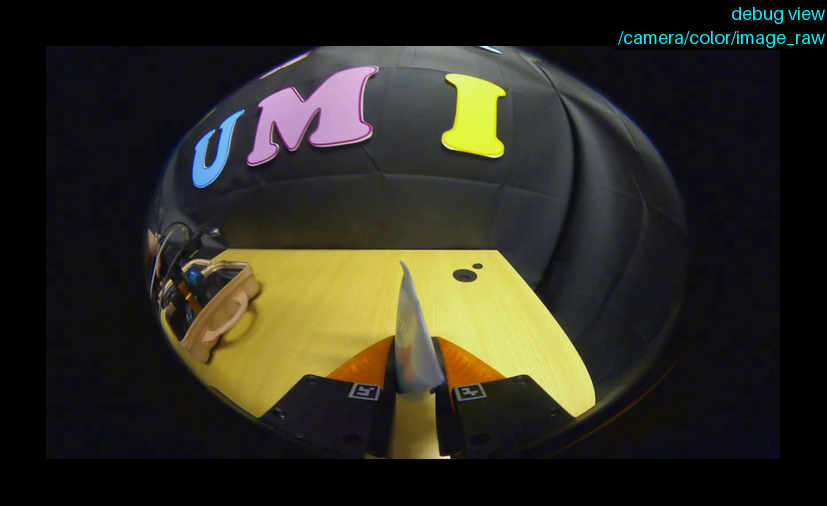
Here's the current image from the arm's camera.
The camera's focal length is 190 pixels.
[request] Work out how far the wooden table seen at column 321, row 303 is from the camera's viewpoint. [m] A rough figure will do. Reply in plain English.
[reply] That's 0.31 m.
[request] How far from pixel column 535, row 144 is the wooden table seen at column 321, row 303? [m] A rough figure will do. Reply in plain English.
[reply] Estimated: 0.68 m.
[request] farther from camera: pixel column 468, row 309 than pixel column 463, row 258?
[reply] Nope.
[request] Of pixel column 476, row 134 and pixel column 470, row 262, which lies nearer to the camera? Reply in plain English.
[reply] Should be pixel column 476, row 134.
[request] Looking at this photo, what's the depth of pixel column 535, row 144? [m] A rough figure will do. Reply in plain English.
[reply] 0.32 m.
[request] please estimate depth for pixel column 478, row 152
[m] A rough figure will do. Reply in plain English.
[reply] 0.35 m.
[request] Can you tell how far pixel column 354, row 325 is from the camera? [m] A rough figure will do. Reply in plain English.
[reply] That's 0.27 m.
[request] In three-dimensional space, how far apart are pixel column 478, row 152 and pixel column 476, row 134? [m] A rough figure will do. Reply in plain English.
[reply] That's roughly 0.05 m.
